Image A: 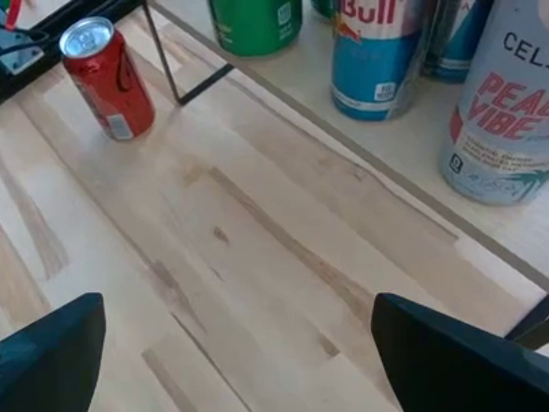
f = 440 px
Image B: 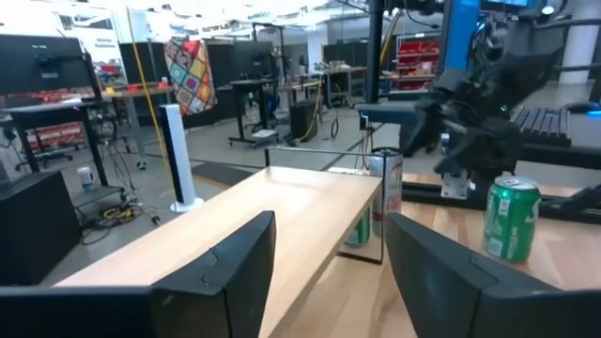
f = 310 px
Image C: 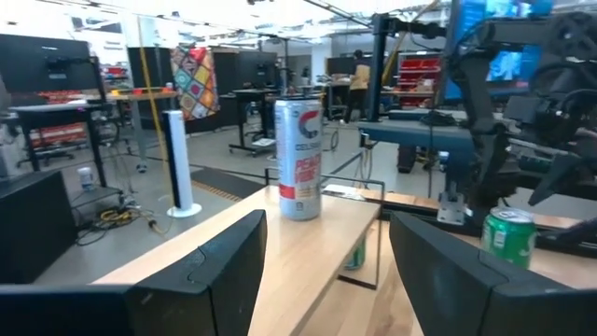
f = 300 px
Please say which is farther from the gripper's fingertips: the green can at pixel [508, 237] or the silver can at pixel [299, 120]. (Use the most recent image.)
green can
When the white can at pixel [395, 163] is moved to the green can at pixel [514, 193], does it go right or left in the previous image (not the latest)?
right
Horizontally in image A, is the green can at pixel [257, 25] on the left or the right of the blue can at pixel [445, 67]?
left
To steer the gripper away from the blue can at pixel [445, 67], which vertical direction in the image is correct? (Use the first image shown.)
down
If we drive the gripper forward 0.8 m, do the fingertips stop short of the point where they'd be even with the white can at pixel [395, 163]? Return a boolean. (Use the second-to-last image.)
false
